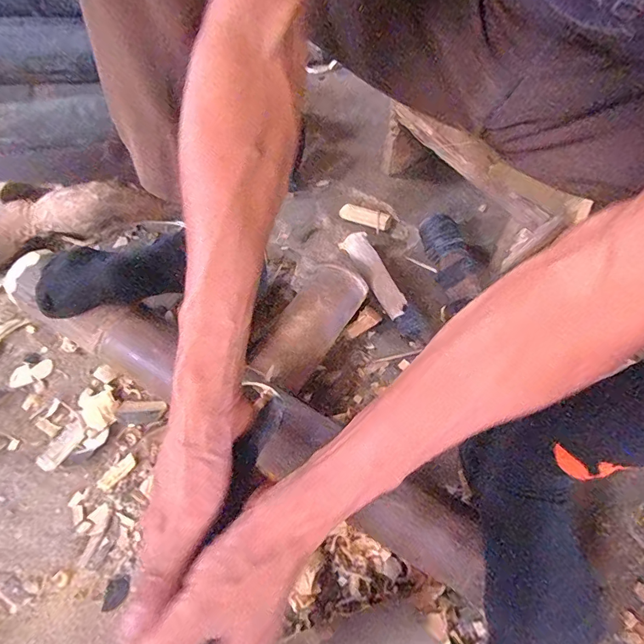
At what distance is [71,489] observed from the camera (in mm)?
399

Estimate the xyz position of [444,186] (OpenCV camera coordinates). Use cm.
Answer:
(17.5, -19.4, 60.0)

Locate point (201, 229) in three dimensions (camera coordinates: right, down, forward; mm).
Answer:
(-76, -59, 265)

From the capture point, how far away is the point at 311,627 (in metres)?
0.319

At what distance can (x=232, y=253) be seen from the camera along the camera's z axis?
267mm

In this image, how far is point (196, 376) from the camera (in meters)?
0.260

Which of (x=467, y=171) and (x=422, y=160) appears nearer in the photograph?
(x=467, y=171)

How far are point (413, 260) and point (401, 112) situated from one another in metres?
0.184

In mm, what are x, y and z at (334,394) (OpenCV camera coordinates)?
(13, 79, 457)

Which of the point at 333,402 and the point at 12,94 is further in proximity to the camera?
the point at 12,94

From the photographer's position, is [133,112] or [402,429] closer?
[402,429]

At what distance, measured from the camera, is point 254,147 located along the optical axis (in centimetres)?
26.4

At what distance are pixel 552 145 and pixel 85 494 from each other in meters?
0.535

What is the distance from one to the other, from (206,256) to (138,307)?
164mm

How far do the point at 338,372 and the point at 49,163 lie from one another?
492 mm

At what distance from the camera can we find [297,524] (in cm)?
23.1

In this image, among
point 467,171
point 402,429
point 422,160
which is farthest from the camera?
point 422,160

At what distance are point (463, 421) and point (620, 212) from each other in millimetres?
142

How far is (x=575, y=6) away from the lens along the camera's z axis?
20.4 centimetres

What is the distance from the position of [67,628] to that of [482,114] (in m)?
0.583

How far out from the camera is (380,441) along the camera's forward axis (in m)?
0.240

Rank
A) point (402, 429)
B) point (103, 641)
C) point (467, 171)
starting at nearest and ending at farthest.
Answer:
point (402, 429)
point (103, 641)
point (467, 171)

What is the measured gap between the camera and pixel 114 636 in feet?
1.117
